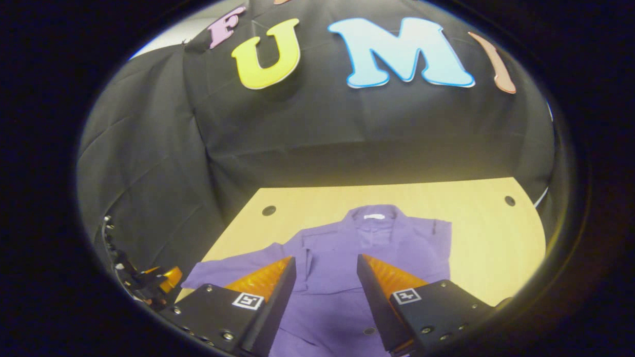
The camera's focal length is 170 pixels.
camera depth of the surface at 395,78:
33.3 cm
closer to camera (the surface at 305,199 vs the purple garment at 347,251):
the purple garment at 347,251
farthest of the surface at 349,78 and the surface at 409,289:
the surface at 349,78
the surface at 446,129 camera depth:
35.7 cm
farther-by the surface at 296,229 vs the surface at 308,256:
13.2 cm
